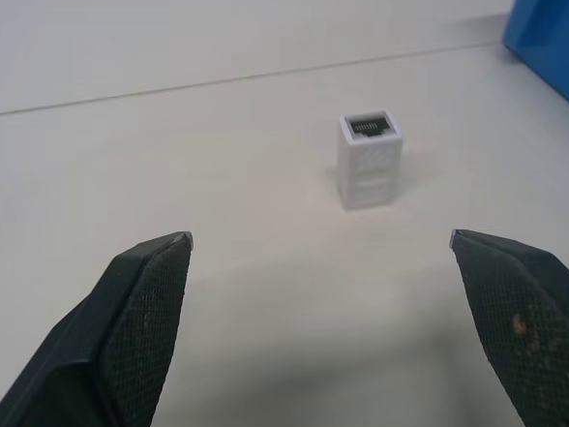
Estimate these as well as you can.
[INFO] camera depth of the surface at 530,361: 6.8 cm
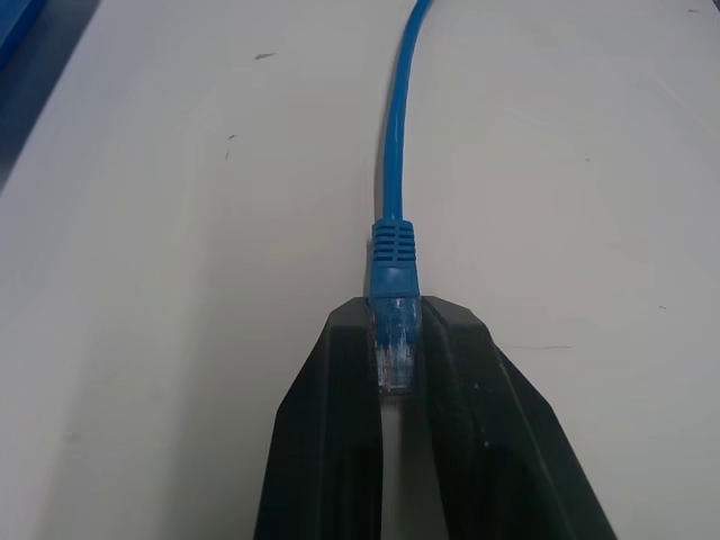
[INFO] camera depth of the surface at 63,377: 9.5 cm
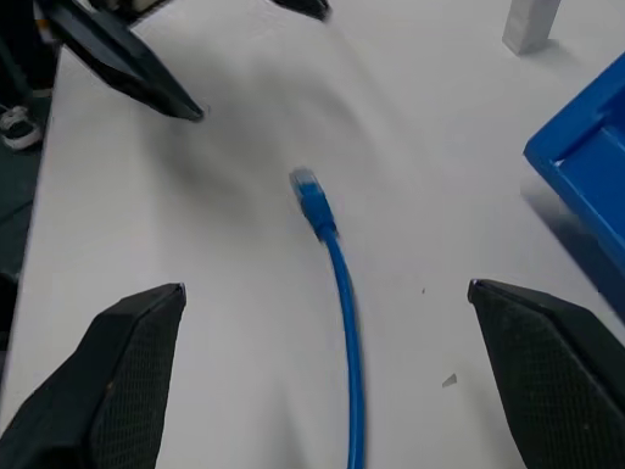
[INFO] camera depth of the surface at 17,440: 5.4 cm
